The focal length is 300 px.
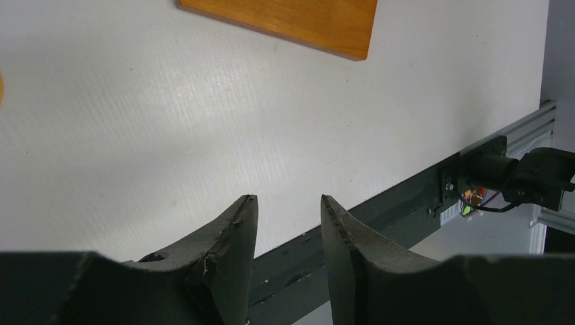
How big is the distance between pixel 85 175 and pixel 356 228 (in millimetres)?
257

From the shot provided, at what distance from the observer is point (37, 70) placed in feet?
0.739

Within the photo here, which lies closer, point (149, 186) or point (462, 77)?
point (149, 186)

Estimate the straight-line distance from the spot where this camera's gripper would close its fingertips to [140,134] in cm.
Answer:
18.8

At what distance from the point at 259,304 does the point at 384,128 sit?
291mm

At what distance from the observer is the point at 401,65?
40.3 centimetres

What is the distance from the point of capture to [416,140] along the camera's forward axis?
452 mm

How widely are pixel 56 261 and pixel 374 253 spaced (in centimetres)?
6.5

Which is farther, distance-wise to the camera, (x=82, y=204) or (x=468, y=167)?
(x=468, y=167)

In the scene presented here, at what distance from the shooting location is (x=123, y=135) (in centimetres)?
26.3

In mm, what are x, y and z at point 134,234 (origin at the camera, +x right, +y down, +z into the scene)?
(-154, 67, 286)

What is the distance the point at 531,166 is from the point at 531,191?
0.124 ft

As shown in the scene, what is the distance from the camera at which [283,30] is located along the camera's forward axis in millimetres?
291

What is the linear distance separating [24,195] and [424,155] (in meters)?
0.491

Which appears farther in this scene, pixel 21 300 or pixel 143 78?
pixel 143 78

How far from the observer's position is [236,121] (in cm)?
31.0

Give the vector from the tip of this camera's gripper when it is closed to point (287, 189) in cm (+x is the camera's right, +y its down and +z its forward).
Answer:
(-0.4, 1.1, 21.0)

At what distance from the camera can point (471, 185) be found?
540 mm

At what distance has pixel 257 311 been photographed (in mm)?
380

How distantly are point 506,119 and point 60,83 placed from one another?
0.686m

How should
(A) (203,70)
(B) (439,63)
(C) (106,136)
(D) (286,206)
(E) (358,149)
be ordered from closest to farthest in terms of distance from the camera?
(C) (106,136) → (A) (203,70) → (D) (286,206) → (E) (358,149) → (B) (439,63)

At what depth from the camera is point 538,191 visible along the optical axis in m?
0.423

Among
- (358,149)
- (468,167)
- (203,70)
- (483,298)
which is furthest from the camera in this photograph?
(468,167)

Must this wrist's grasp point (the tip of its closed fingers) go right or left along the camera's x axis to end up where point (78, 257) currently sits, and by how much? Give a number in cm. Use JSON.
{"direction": "left", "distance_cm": 2.3}

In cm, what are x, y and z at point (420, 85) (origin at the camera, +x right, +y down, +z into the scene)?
(18.8, -11.8, 43.0)

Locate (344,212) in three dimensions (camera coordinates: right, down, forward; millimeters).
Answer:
(21, 18, 117)

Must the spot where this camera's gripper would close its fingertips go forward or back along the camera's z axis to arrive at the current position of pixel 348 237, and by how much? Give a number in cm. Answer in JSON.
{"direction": "back", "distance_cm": 6.0}
